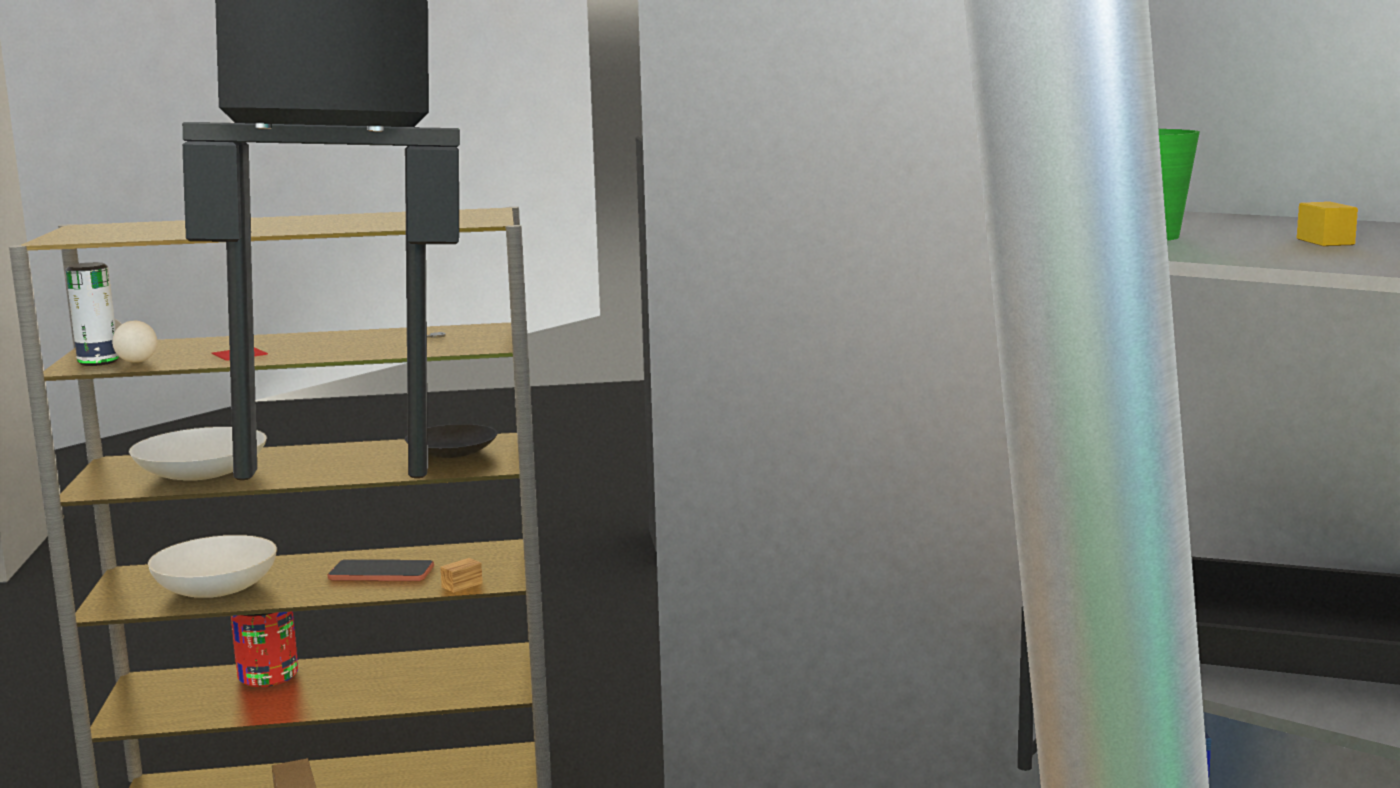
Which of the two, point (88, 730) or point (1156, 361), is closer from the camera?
point (1156, 361)

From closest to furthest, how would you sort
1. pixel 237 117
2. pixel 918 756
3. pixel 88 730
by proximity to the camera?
pixel 237 117 < pixel 918 756 < pixel 88 730

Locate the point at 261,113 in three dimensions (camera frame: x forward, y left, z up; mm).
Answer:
(455, 134, 86)

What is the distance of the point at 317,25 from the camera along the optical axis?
1.465ft

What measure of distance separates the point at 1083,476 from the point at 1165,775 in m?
0.078

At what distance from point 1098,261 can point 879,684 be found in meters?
0.925

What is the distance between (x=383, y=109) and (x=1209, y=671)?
0.862 m

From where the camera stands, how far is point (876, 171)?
112.7 cm

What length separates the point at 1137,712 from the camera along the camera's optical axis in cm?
35.9

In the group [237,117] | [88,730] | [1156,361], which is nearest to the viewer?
[1156,361]

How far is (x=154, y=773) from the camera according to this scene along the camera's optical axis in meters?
2.342

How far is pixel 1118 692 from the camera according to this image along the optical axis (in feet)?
1.173

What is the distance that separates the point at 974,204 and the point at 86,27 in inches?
147.14

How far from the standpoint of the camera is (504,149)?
217.19 inches

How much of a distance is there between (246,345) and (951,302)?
0.712 metres

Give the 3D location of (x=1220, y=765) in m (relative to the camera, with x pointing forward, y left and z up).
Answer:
(1.365, -0.477, -0.340)

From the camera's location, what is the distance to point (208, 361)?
2016 millimetres

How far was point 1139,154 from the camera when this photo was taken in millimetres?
339

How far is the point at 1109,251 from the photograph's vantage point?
0.339m

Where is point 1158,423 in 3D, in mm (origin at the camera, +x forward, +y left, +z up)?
(349, -107, -7)

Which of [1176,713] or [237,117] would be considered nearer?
[1176,713]

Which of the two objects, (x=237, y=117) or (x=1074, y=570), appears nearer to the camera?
(x=1074, y=570)

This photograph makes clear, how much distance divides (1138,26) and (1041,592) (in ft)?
0.444
